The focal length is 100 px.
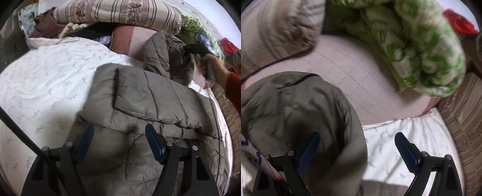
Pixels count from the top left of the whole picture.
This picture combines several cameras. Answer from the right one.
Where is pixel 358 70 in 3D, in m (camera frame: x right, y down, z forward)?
(-0.005, -0.062, 0.215)

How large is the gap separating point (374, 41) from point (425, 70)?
0.447 ft

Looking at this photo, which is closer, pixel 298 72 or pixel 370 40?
pixel 298 72

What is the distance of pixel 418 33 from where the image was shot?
125 mm

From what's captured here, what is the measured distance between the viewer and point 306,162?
0.063 meters

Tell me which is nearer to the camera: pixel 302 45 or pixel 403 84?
pixel 302 45

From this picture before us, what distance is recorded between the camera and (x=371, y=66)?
223 mm

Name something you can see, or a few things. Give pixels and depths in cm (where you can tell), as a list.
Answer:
- green leafy quilt [414,47]: 15.6 cm
- brown striped cover [467,122]
- pink cushion [352,78]: 21.2 cm
- hood [294,110]: 13.5 cm

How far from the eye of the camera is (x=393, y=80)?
0.237 metres

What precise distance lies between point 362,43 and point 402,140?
9.71 inches

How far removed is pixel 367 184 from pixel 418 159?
0.191 metres

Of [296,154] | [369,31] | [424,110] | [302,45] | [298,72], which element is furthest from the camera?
[424,110]

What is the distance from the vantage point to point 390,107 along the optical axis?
0.267 metres

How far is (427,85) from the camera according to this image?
18.4cm

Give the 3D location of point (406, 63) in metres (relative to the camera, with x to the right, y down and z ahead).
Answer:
(0.089, -0.070, 0.174)

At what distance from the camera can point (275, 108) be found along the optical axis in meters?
0.117

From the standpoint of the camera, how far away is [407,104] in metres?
0.281

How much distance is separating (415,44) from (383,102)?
161 millimetres
